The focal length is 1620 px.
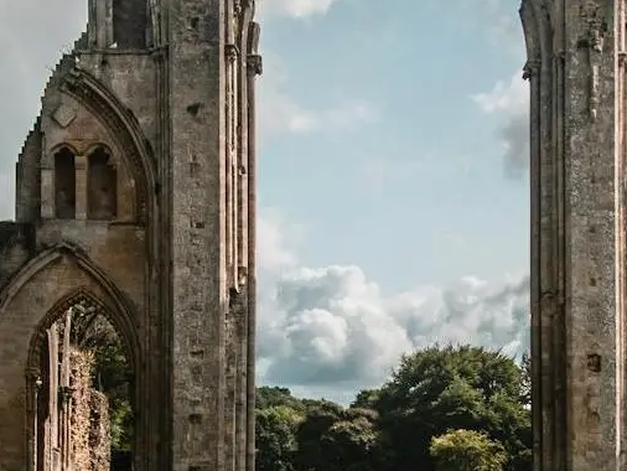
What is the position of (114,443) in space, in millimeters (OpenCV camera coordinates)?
(-8516, 8898, 70356)

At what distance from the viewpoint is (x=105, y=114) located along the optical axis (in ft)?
113

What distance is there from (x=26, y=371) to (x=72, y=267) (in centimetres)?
236

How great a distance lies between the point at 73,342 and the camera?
45272mm

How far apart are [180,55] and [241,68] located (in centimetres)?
158

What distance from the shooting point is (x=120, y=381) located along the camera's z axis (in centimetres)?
7280

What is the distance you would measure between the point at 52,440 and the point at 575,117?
15910 mm

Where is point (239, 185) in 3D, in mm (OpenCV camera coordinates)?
(-1570, -1073, 34728)

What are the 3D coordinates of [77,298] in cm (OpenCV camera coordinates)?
(-497, 131, 3451)

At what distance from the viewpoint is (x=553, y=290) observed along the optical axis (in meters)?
33.3

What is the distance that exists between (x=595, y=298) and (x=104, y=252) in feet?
33.7

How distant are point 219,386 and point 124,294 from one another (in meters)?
2.97

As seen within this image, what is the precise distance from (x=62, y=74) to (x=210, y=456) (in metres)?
8.66

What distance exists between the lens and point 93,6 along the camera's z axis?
35324mm

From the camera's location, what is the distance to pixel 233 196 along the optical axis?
34144 millimetres

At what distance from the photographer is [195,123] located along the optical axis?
33.4 metres

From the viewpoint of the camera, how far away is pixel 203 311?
33257 mm

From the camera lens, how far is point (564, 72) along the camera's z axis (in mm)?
33124
